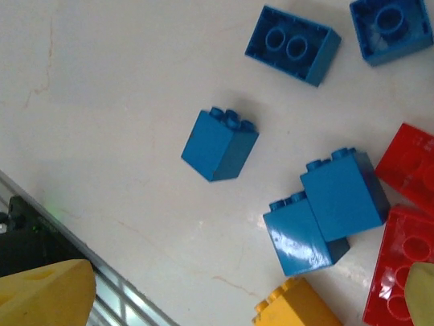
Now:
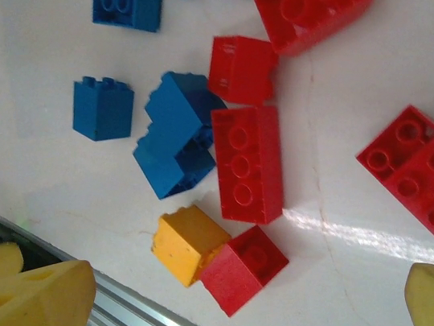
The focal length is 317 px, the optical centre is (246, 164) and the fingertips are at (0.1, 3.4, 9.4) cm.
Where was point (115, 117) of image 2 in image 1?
[236, 159]
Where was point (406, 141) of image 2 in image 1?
out of view
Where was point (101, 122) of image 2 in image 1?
[223, 163]
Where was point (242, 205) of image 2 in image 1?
[395, 318]
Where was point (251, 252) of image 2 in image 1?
out of view
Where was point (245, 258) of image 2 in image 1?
out of view
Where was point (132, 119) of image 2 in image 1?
[246, 161]
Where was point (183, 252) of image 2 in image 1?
out of view
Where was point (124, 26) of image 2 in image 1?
[288, 72]
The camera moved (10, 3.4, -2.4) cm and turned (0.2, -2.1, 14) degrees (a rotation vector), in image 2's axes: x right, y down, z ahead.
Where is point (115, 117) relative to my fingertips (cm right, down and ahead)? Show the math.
Same point in image 1: (236, 159)
Lens distortion: small
With the camera's turn undone = (236, 159) rotated by (-0.2, 2.1, -14) degrees = (247, 161)
Disparity in x = 247 - 115 = 132 px
Pixels from centre = 247 - 246 = 1 px
Depth = (focal length * move right - pixels from centre * move ahead) / disparity = (317 * 10 - 1 * (-2.4)) / 132 = (3170 - (-2.4)) / 132 = 3172.4 / 132 = 24.0 cm
Right of the camera = (x - centre x) * depth / focal length = (115 - 246) * 24.0 / 317 = -9.9 cm
Down from the camera = (y - centre y) * depth / focal length = (117 - 164) * 24.0 / 317 = -3.6 cm
From the fingertips = (right, down, depth) - fingertips = (-9.9, -3.6, 24.0) - (0.1, 3.4, 9.4) = (-10.0, -7.0, 14.6) cm
Between the fingers? no
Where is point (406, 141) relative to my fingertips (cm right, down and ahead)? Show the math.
Same point in image 1: out of view, so can't triangulate
Estimated depth ≈ 12.5 cm
Right of the camera = (x - centre x) * depth / focal length = (406 - 246) * 12.5 / 317 = 6.3 cm
Down from the camera = (y - centre y) * depth / focal length = (141 - 164) * 12.5 / 317 = -0.9 cm
From the fingertips = (right, down, depth) - fingertips = (6.3, -0.9, 12.5) - (0.1, 3.4, 9.4) = (6.2, -4.3, 3.1) cm
Between the fingers? no
